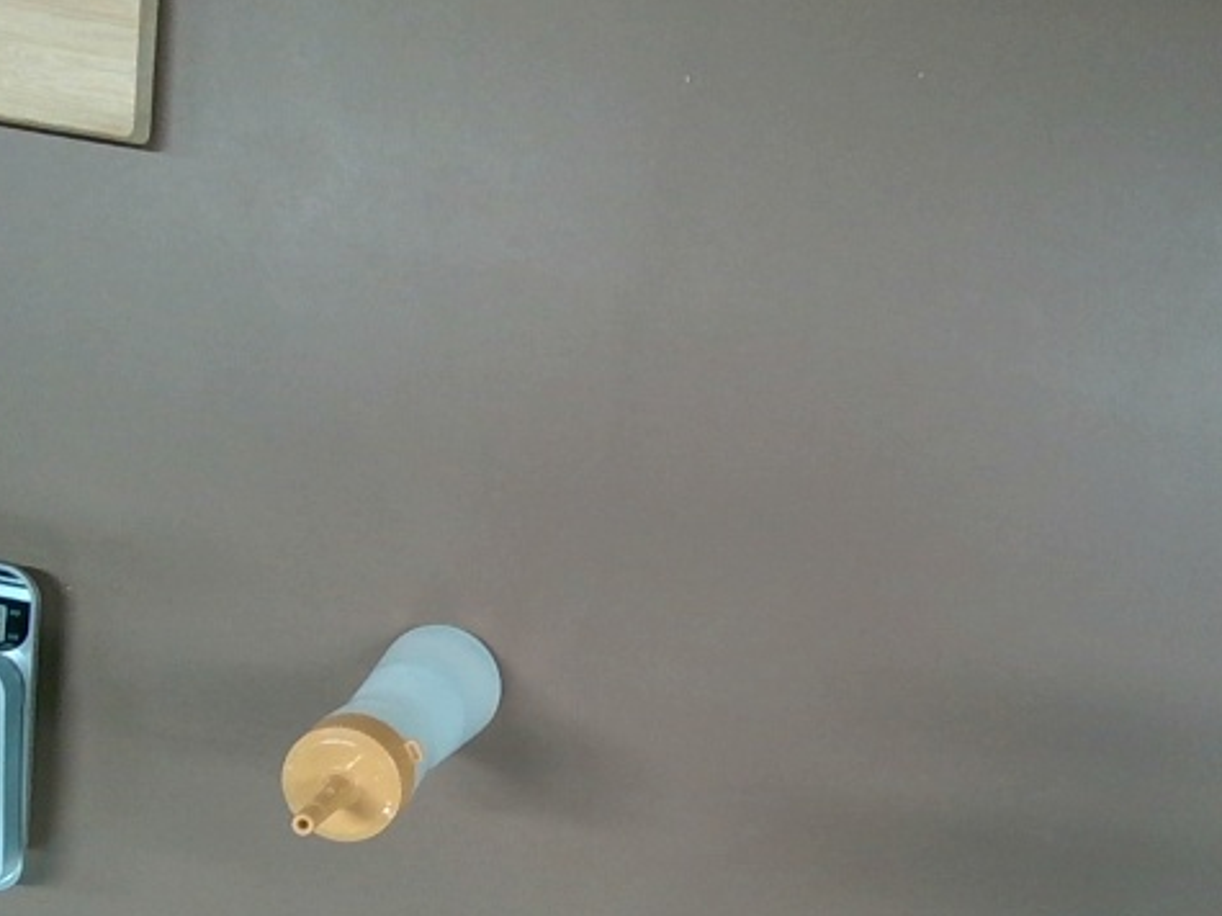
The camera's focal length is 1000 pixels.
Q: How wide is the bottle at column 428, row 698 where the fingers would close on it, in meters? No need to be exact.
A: 0.05 meters
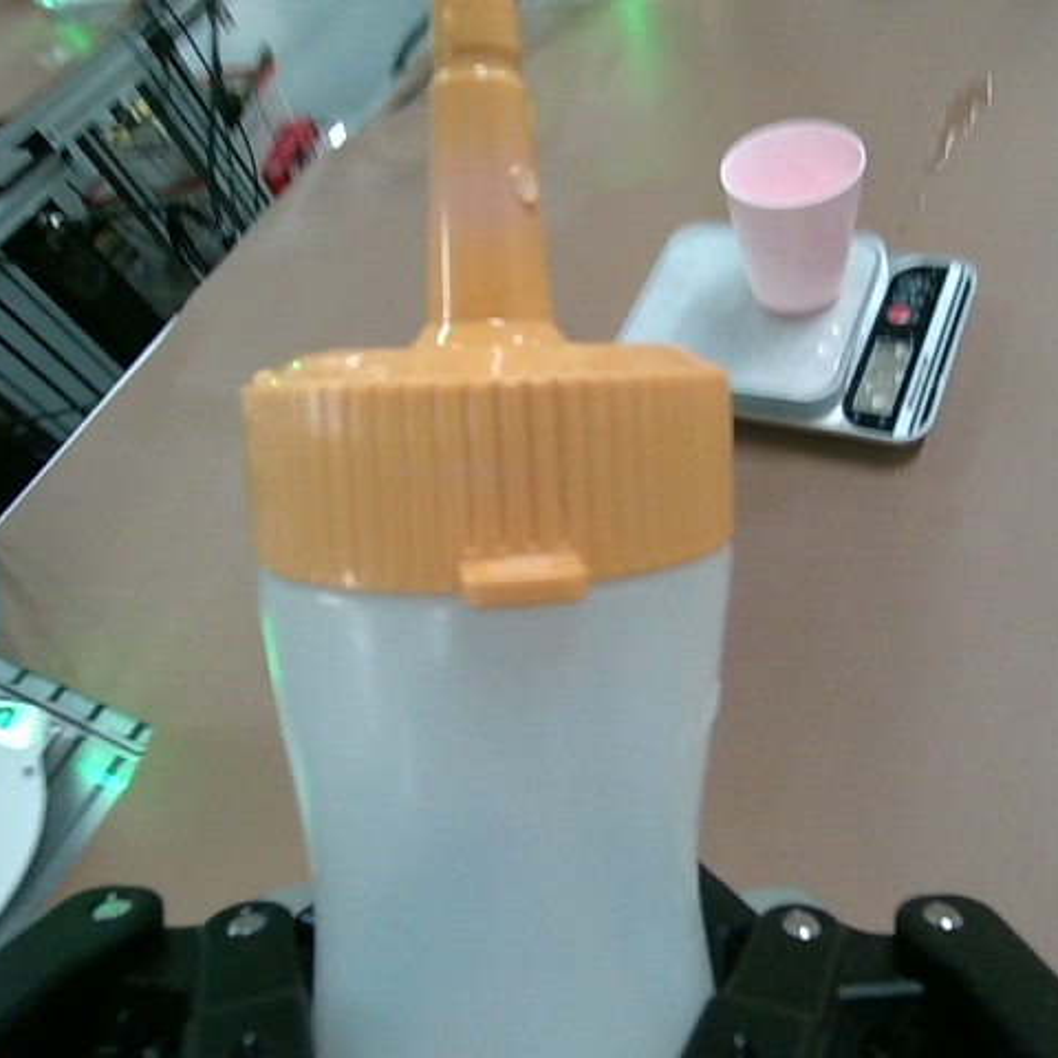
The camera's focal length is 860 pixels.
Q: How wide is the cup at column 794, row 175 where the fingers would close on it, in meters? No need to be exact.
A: 0.07 meters
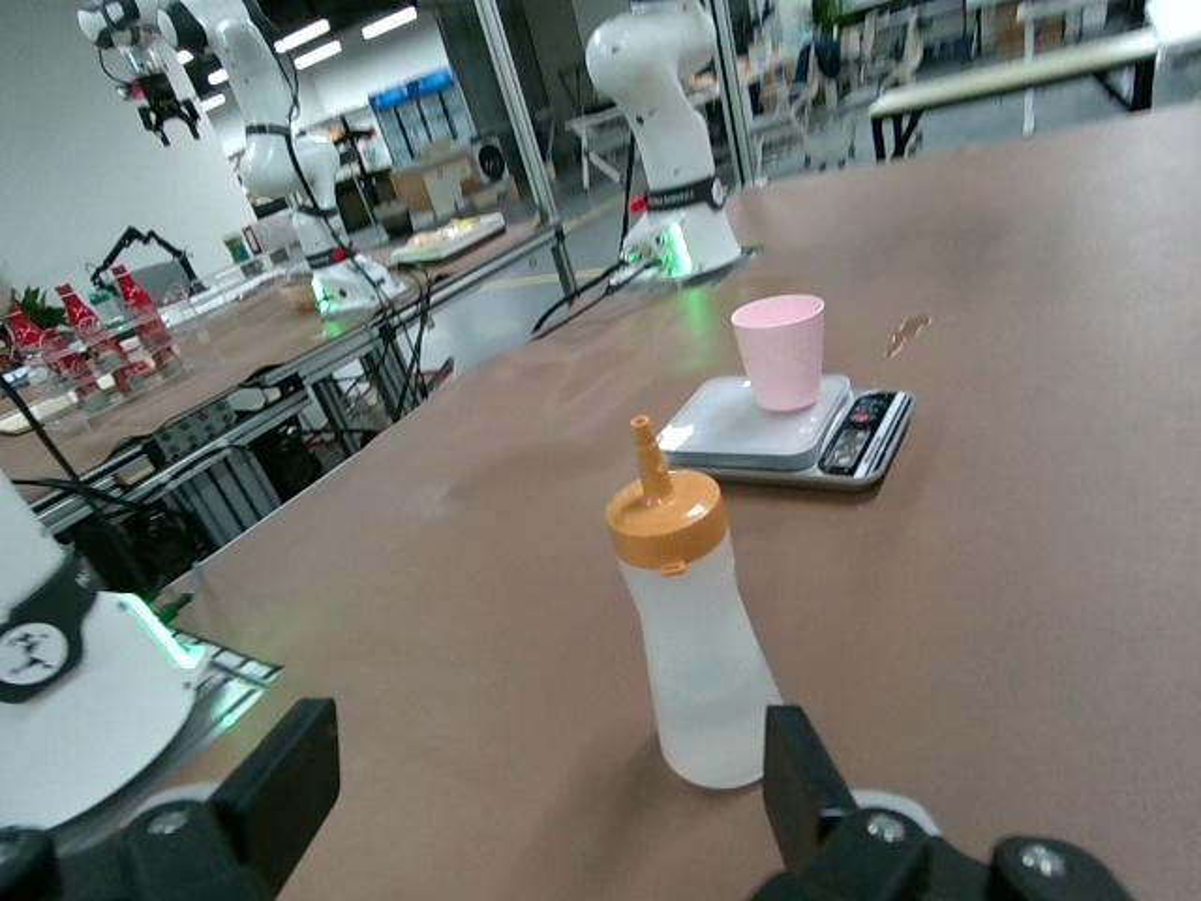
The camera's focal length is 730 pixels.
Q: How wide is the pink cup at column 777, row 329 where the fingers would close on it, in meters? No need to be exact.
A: 0.07 meters
